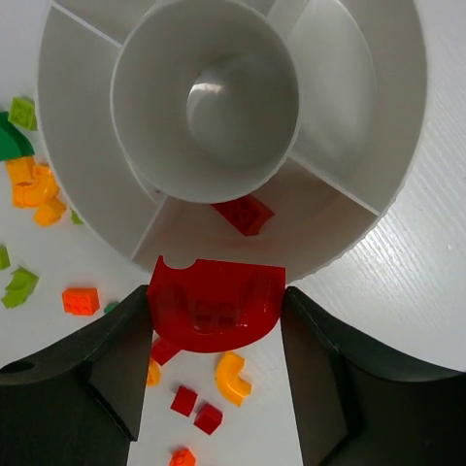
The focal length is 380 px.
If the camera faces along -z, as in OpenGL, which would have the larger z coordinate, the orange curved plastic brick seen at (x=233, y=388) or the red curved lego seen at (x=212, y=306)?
The red curved lego
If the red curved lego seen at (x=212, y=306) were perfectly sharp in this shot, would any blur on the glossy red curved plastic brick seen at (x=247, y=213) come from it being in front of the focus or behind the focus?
Behind the focus
